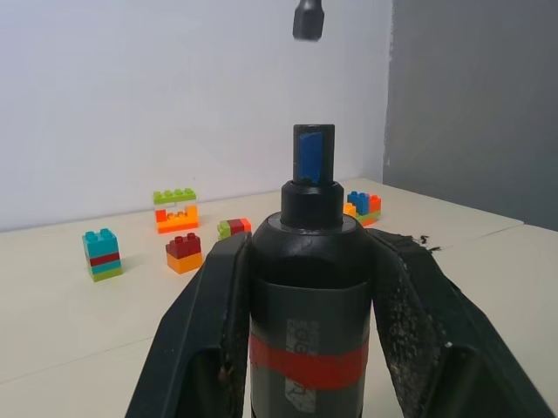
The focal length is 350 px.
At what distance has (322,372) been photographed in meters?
0.085

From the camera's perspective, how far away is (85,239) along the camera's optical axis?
0.362m

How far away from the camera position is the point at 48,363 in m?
0.248

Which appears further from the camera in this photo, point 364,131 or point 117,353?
point 364,131

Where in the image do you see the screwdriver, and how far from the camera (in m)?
(307, 287), 0.082 m

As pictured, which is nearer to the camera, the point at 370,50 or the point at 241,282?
the point at 241,282

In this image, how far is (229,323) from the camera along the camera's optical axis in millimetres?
64

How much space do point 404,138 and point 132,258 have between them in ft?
2.115

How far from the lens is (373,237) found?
9.1cm

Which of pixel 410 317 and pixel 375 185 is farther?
pixel 375 185

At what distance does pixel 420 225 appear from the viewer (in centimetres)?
51.3

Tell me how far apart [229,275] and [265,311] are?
2.0cm

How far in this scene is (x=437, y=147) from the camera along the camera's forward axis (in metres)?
0.728

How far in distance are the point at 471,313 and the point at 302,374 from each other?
43mm

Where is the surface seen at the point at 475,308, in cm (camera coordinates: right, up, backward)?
(3.8, -1.8, -6.5)

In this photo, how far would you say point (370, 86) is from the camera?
0.796 metres

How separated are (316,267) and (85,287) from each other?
352 mm

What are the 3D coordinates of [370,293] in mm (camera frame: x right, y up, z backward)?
(24, -21, -88)
